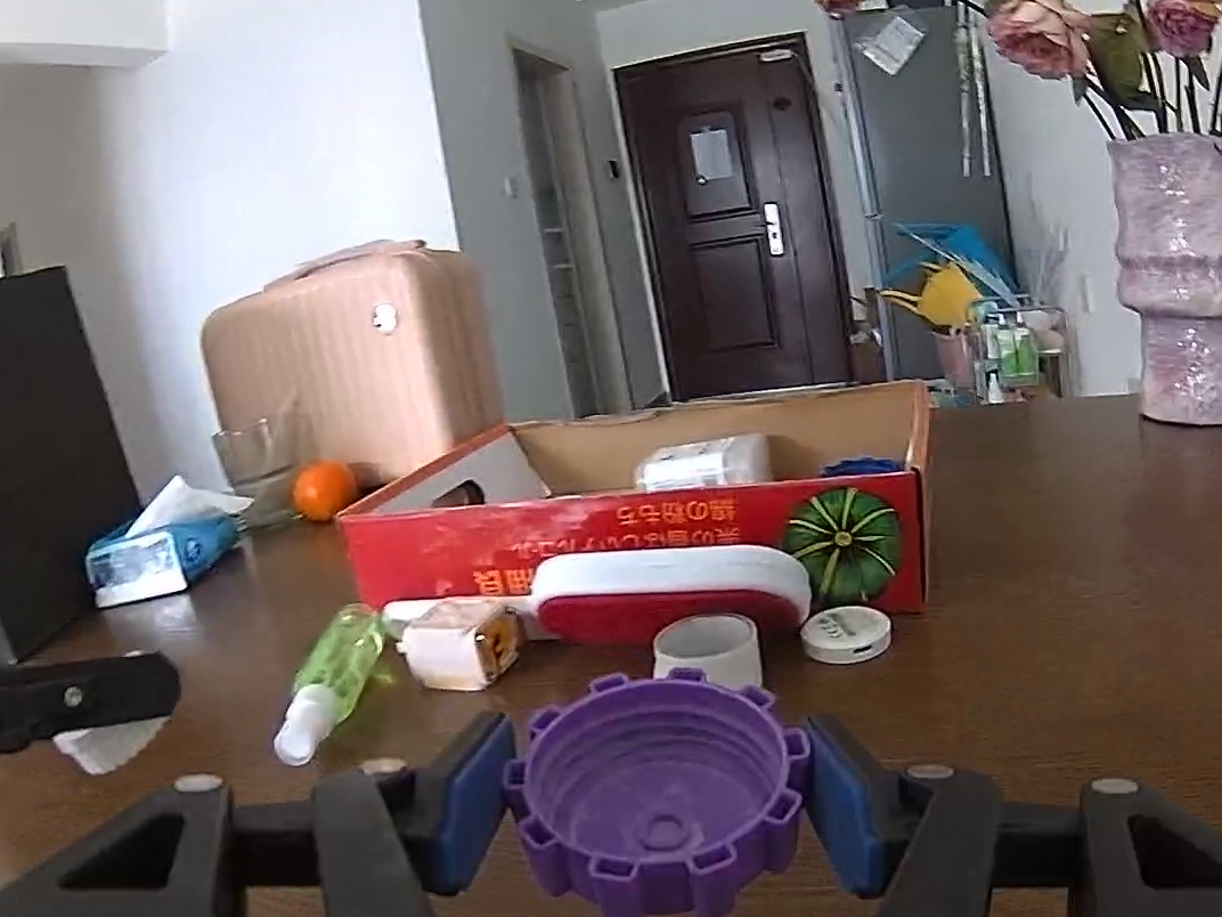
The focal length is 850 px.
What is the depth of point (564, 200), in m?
4.089
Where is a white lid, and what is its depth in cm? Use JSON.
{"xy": [841, 636], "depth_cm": 35.7}
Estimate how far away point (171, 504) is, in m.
0.630
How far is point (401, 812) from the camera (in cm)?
9.5
